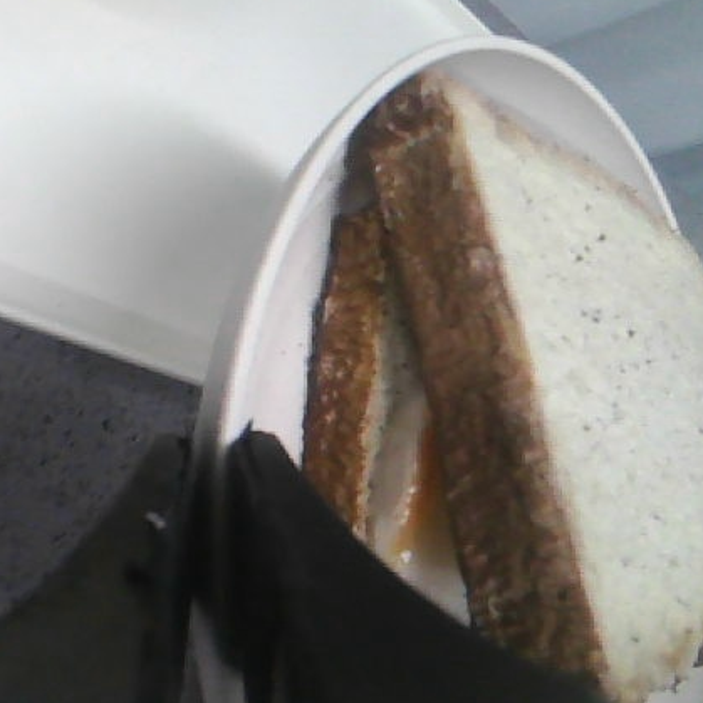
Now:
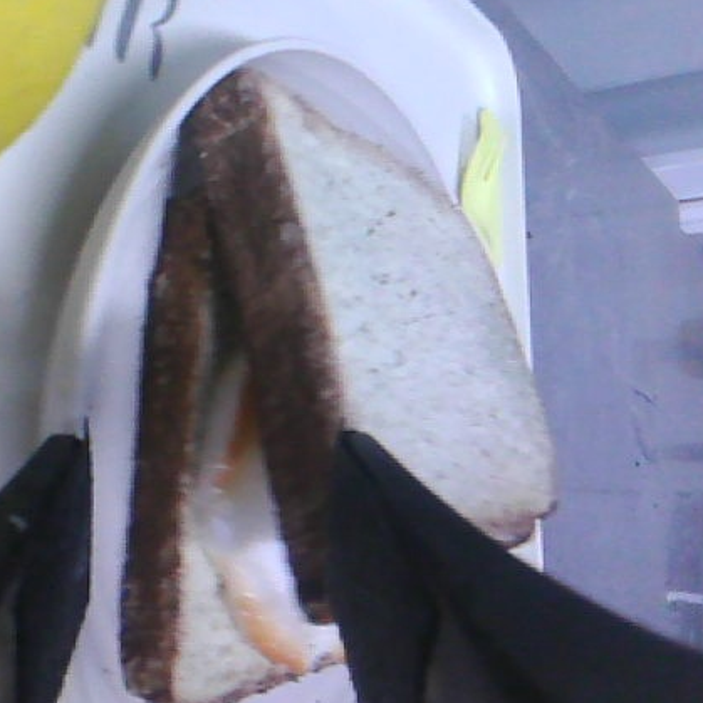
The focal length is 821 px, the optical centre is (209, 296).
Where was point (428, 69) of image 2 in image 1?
hidden
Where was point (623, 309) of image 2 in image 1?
hidden
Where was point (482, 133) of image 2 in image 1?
hidden
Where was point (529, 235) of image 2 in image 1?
hidden
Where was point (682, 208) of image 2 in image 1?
out of view
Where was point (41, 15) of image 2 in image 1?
out of view
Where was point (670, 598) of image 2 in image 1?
out of view
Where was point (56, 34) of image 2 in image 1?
out of view
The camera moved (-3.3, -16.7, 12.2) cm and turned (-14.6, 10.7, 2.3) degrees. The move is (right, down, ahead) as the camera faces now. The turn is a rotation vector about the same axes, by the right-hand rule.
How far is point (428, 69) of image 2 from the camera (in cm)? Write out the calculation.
Match in image 1: hidden, so can't triangulate
Estimated depth ≈ 33.7 cm
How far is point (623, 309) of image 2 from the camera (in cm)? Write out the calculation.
Match in image 1: hidden, so can't triangulate
Estimated depth ≈ 58.6 cm
